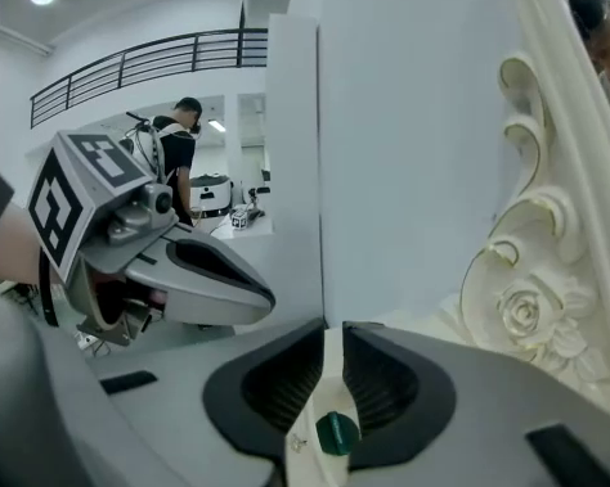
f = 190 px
Which one is farther, camera-wise: the point at 485,73 or the point at 402,192?
A. the point at 402,192
B. the point at 485,73

A.

Camera distance of the point at 277,98?
A. 116.1 cm
B. 76.6 cm

B.

How much more distant than the point at 285,139 is the point at 295,273?
A. 26.6 cm
B. 15.4 cm
C. 45.9 cm

A.

how about the point at 229,109, is it farther than 100 cm from the camera
A. No
B. Yes

B.

Range to the point at 391,143?
A. 34.1 cm
B. 16.6 cm

A.

For the log: distance between the point at 485,73 and the point at 391,143?
A. 49.2 cm
B. 10.3 cm
C. 22.6 cm

C.

